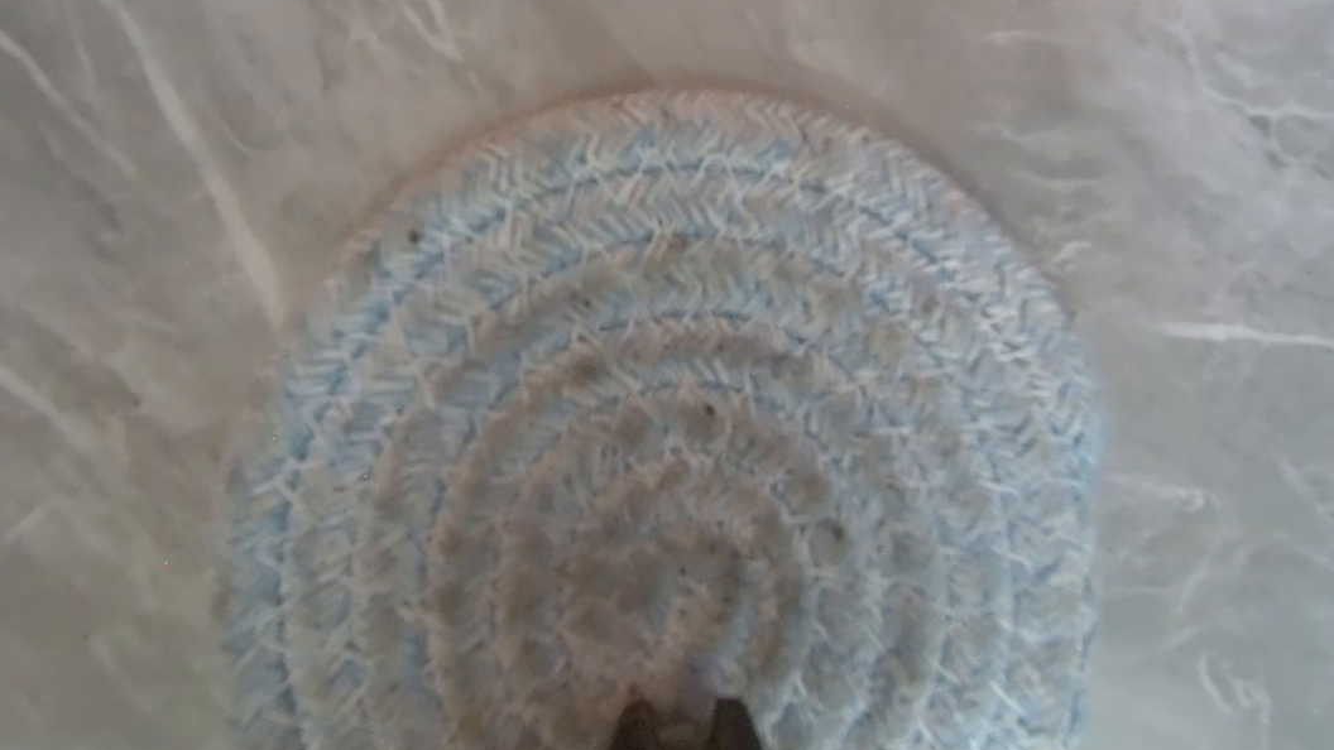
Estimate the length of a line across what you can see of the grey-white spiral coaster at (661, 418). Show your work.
True size ~ 10.9 cm
Opposite edges: (225, 619), (1096, 467)
Size in pixels = sqrt((1096 - 225)**2 + (619 - 467)**2) = 884 px
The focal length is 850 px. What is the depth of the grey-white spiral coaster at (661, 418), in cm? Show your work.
Depth = focal length * true size / size in pixels = 850 * 10.9 / 884 = 10.5 cm
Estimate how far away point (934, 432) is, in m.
0.107
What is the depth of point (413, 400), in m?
0.103
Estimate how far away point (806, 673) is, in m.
0.104
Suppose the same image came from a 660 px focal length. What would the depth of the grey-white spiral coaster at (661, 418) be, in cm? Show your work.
Depth = focal length * true size / size in pixels = 660 * 10.9 / 884 = 8.1 cm
